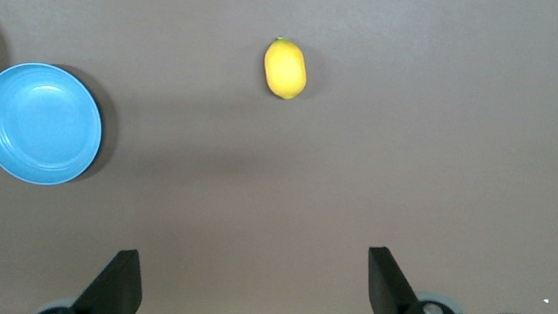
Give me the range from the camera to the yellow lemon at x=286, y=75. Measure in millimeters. 554
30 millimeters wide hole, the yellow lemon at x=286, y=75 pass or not no
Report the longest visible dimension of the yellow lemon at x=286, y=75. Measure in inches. 3.6
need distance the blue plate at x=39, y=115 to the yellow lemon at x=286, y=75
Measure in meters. 0.409
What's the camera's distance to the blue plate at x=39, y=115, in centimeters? 62.3
